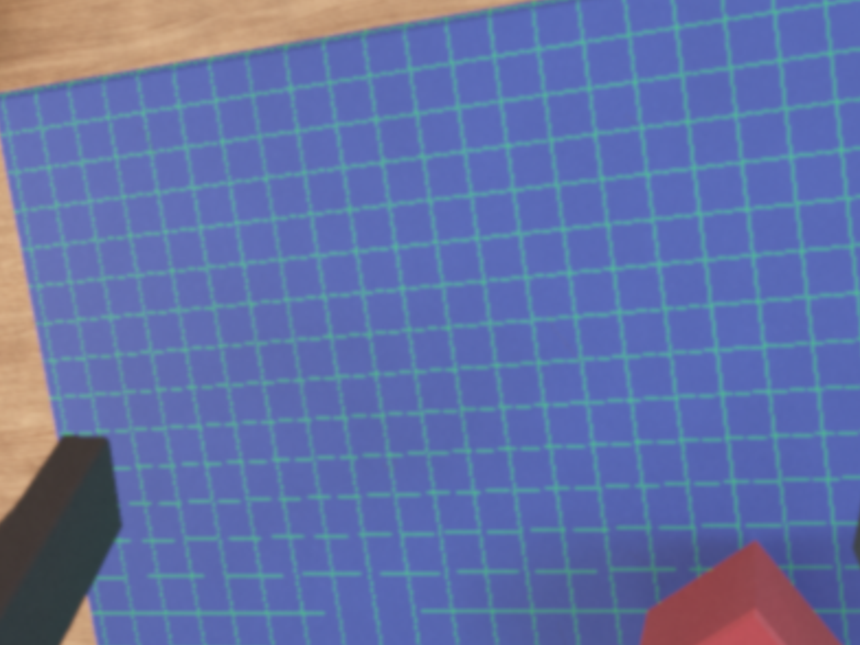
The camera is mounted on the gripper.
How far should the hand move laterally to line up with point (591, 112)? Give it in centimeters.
1.8 cm right.
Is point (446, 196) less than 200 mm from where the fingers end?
Yes.
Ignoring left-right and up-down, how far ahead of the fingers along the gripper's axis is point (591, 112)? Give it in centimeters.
7.4 cm.
